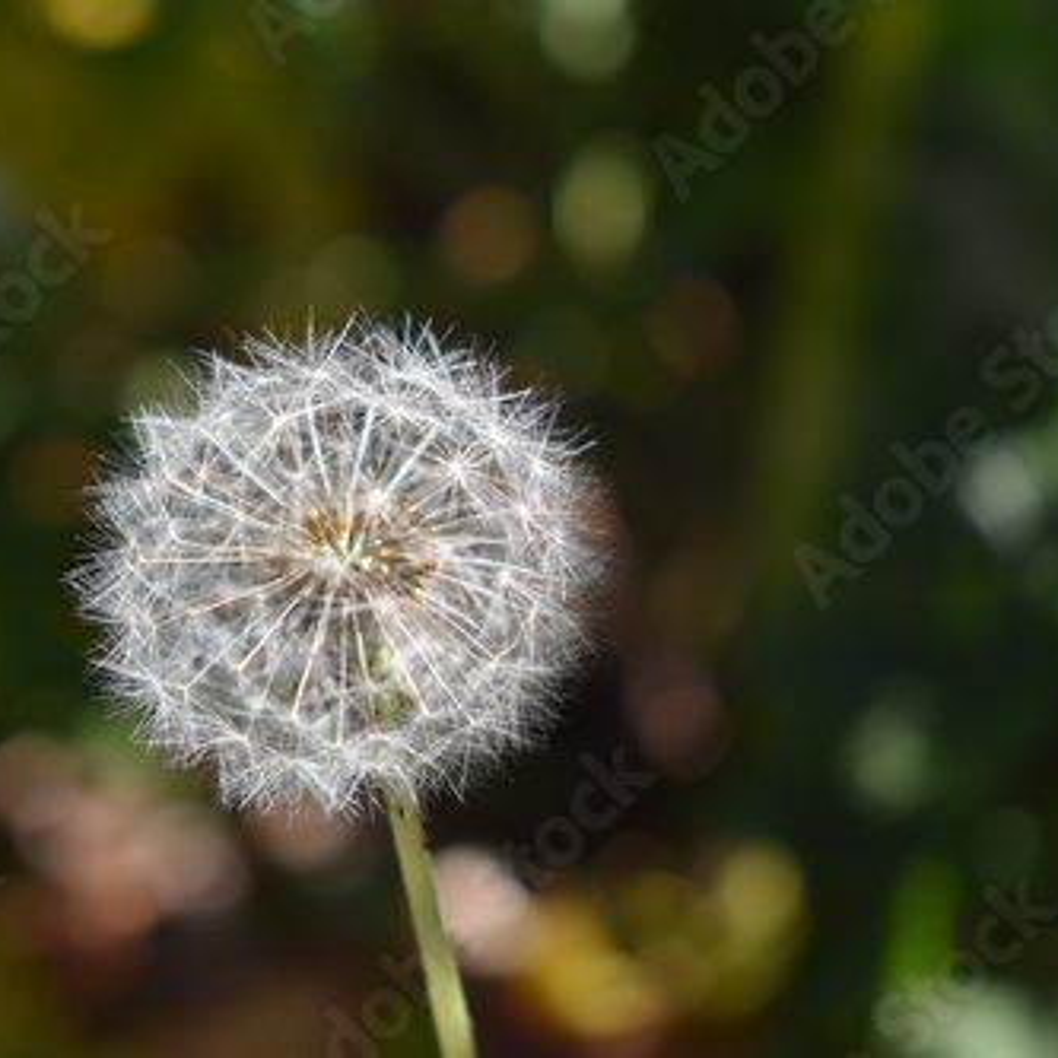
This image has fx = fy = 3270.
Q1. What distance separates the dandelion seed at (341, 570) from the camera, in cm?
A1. 26.6 cm

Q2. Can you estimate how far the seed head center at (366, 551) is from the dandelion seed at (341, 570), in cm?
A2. 0.3 cm

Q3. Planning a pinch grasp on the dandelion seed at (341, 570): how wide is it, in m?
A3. 0.044 m

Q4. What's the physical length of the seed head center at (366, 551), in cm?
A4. 1.1 cm

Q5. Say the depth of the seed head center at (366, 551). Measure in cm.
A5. 26.8 cm

